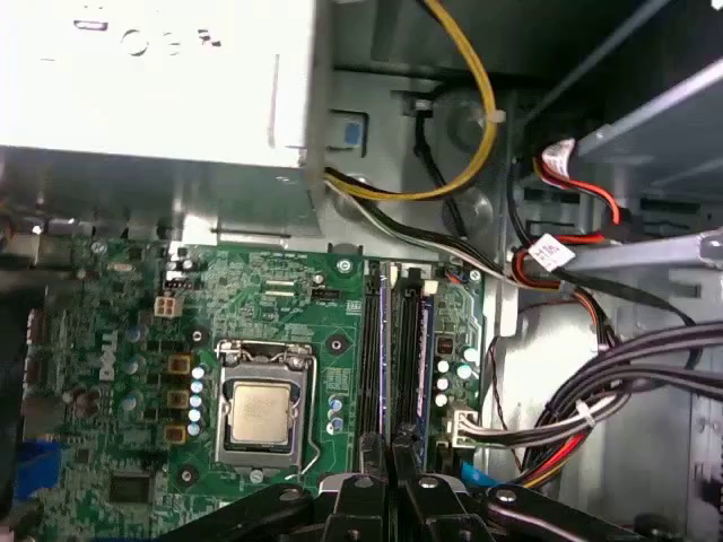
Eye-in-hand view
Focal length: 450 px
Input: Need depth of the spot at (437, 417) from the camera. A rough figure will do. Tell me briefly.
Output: It's 240 millimetres away.
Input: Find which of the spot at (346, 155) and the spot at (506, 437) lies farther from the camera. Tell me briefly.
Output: The spot at (346, 155).
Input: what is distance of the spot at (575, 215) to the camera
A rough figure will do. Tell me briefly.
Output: 259 millimetres or so.
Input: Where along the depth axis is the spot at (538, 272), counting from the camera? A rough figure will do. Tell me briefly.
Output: 231 millimetres.
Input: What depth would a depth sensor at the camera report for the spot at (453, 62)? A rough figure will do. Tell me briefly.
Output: 237 millimetres.
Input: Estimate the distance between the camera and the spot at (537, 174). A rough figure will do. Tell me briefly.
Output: Estimated at 258 millimetres.
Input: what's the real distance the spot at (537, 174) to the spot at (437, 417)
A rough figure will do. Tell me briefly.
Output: It comes to 149 millimetres.
